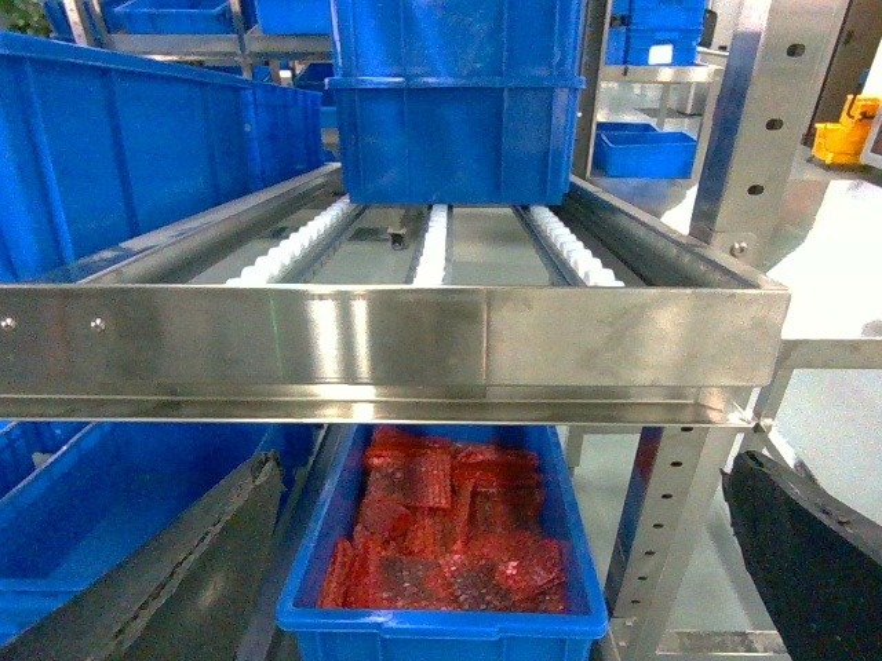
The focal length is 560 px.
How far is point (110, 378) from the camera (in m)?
0.368
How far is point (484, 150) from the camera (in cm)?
77.7
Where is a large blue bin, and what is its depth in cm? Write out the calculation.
Position in the image: (421, 141)
Opposite edges: (341, 142), (572, 140)
Size in the image = sqrt((572 - 341)^2 + (142 - 140)^2) = 231 px
True size ≈ 32.5 cm
Distance from the camera = focal length * true size / size in the image = 560 * 32.5 / 231 = 78.8 cm
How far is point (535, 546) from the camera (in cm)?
75.5
